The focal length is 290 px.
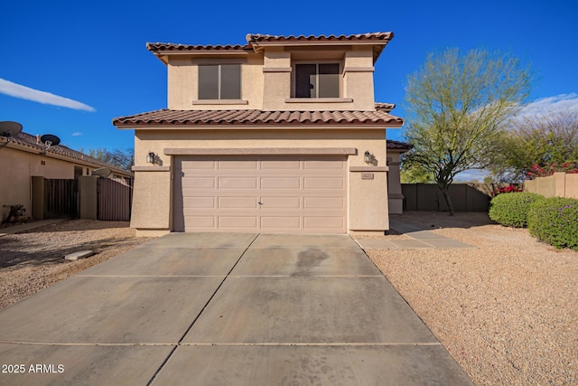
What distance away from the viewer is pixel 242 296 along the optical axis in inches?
172

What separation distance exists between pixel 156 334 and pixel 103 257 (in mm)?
4343

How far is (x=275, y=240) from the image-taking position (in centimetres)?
807

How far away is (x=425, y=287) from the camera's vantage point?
15.8 feet

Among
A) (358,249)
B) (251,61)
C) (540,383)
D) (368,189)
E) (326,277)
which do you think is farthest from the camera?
(251,61)

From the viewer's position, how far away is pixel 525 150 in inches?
718

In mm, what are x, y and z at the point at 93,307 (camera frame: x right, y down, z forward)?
(-2714, 1592, 4055)

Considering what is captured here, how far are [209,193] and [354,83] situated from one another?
21.3 ft

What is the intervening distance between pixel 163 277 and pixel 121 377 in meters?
2.68

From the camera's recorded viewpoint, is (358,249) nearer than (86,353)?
No

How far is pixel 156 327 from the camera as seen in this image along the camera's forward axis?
11.5 feet

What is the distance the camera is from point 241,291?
458cm

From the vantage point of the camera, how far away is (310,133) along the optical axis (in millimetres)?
9047

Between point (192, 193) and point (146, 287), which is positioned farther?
point (192, 193)

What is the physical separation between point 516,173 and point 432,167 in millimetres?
8848

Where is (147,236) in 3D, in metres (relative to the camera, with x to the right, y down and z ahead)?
(-4.37, 1.34, 9.02)

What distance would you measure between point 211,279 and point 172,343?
195 cm

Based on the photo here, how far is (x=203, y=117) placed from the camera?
9289mm

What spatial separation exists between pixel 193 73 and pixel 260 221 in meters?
6.62

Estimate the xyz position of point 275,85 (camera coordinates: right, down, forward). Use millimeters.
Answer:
(-483, -3967, 10781)

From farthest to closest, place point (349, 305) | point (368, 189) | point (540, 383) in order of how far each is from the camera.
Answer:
1. point (368, 189)
2. point (349, 305)
3. point (540, 383)

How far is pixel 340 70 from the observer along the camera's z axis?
11.1 metres

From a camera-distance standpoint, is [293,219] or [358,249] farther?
[293,219]
